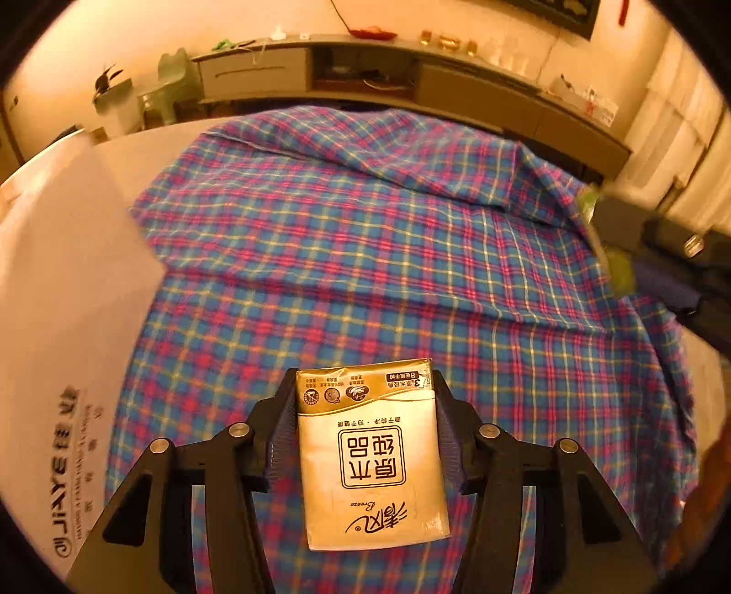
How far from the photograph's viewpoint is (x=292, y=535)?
3.75 inches

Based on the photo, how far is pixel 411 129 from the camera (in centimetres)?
25.8

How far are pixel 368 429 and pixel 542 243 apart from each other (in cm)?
21.0

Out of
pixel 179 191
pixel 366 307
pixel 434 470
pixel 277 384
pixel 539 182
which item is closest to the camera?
pixel 434 470

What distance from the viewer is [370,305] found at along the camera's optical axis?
6.25 inches

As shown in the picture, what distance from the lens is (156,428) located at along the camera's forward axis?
11.2cm

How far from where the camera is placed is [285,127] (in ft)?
0.703

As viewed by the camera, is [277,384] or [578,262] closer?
[277,384]

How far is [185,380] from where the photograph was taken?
128mm

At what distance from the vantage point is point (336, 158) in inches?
8.52

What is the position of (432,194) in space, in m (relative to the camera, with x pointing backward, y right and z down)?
(-0.211, 0.058, -0.088)

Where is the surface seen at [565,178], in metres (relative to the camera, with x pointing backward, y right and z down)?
(-0.185, 0.182, -0.111)

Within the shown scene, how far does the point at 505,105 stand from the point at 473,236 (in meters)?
1.159

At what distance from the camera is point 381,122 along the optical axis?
0.247 metres

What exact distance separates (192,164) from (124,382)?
0.208 metres

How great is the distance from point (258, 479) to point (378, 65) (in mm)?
1595

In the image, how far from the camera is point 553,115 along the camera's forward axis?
31.87 inches

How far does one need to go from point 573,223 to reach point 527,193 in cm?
4.7

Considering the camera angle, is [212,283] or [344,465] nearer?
[344,465]

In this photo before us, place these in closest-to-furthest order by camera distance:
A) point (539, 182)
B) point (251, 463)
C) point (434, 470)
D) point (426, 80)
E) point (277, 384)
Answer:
1. point (251, 463)
2. point (434, 470)
3. point (277, 384)
4. point (539, 182)
5. point (426, 80)

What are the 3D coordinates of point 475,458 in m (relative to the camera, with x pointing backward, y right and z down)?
(-0.066, 0.032, 0.044)

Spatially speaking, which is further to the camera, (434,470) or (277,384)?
(277,384)

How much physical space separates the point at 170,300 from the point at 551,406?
245 millimetres
